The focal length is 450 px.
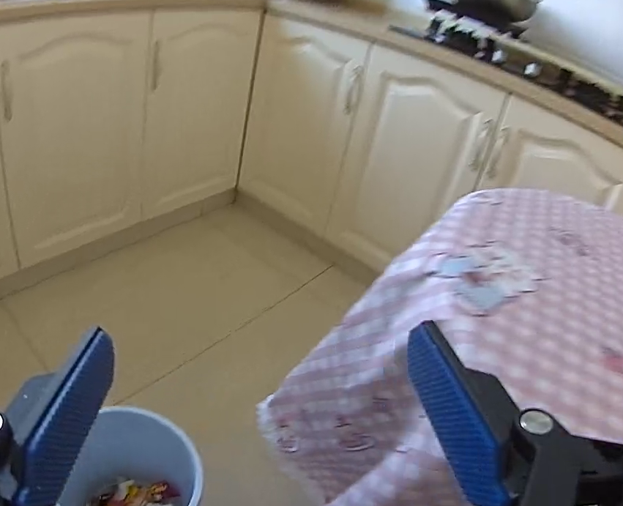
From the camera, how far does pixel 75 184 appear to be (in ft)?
3.563

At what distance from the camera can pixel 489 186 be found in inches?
44.04

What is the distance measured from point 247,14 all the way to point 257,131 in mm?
418

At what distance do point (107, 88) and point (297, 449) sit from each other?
3.142 ft

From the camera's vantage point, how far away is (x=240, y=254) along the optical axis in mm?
1505

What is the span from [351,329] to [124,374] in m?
0.767

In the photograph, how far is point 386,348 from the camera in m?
0.405

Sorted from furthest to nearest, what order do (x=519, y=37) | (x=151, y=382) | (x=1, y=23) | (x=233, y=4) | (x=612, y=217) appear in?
(x=519, y=37) → (x=233, y=4) → (x=151, y=382) → (x=1, y=23) → (x=612, y=217)

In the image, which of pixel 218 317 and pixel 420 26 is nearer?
pixel 218 317

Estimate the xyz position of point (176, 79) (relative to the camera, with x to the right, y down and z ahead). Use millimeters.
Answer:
(-383, -496, 1181)

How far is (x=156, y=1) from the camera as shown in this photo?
980 millimetres

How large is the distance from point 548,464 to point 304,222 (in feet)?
4.904

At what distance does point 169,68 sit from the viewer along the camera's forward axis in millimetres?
1138

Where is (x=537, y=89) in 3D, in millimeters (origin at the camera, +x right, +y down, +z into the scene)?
(556, -374, 937)

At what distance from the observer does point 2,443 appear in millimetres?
65

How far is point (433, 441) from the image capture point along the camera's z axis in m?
0.304

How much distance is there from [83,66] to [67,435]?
1.085m

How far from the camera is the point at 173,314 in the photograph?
121.4 centimetres

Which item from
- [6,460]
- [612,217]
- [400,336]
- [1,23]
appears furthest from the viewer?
[1,23]

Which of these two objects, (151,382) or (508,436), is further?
(151,382)

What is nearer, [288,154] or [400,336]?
[400,336]

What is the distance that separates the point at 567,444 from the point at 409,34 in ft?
4.071

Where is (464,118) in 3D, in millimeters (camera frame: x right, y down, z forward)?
(404, -339, 1087)
